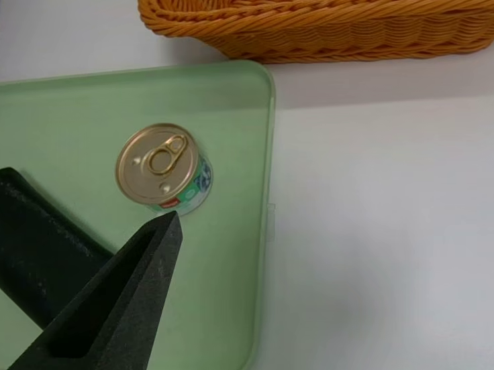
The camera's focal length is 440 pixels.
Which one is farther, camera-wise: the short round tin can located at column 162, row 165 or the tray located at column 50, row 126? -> The more distant is the tray.
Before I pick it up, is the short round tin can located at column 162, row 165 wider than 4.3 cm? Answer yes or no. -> yes
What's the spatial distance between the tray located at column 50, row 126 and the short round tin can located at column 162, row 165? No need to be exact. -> Around 16 cm, point to point.
